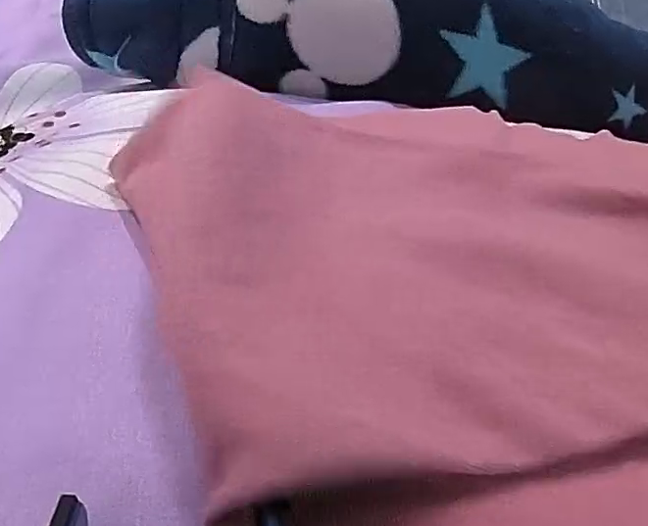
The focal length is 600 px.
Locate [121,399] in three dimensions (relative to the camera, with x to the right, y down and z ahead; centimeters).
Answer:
(-4.8, 3.2, 13.6)

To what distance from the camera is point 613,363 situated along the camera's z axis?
16.4cm

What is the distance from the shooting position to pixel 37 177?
0.218 meters

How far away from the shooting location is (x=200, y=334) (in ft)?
0.441

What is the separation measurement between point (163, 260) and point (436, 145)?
126mm

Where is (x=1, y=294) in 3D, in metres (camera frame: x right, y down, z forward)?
(-0.096, 0.007, 0.163)

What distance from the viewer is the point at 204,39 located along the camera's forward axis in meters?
0.318

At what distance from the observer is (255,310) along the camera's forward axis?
0.144m

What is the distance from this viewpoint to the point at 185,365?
129 mm

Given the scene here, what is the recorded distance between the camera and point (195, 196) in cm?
16.7

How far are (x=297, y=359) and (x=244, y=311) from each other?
0.018 m

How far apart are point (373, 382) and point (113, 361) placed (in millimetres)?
66

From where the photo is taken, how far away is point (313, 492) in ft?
0.371

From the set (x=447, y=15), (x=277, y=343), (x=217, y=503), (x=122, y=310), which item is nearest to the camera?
(x=217, y=503)

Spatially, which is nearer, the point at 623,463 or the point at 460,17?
the point at 623,463

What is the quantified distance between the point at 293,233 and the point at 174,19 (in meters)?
0.203

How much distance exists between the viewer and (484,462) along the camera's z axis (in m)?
0.128

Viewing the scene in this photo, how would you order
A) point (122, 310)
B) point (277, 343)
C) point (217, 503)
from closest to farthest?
1. point (217, 503)
2. point (277, 343)
3. point (122, 310)

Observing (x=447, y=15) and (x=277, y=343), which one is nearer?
(x=277, y=343)

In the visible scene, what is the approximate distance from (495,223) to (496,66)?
0.163 metres

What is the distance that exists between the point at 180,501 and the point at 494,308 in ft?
0.329

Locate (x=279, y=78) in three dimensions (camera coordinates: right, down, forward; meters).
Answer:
(-0.021, -0.104, 0.331)

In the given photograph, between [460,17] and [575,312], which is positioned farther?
[460,17]
